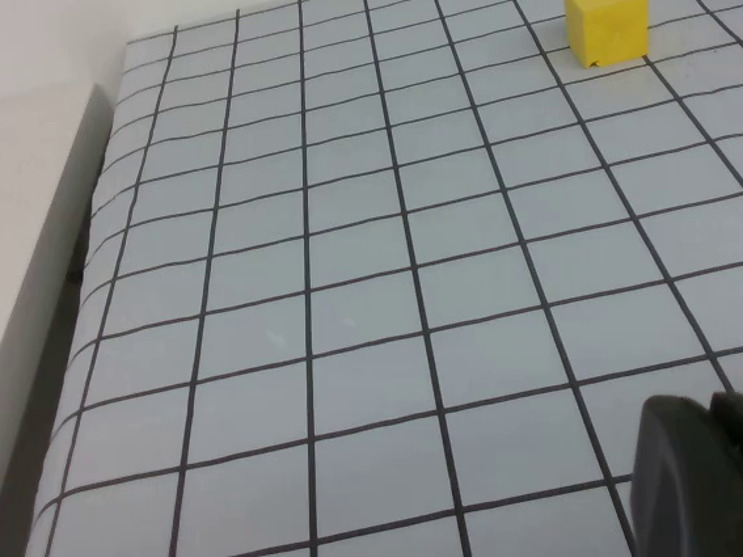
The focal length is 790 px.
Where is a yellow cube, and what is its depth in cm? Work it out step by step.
Position in the image: (606, 7)
Opposite edges: (566, 22), (647, 16)
Size in the image = √((647 - 566)² + (22 - 16)²) = 81 px
True size ≈ 4.5 cm
Depth = focal length × true size / size in the image = 790 × 4.5 / 81 = 43.9 cm
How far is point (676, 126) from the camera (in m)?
0.40
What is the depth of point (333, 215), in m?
0.41
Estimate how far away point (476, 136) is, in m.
0.44
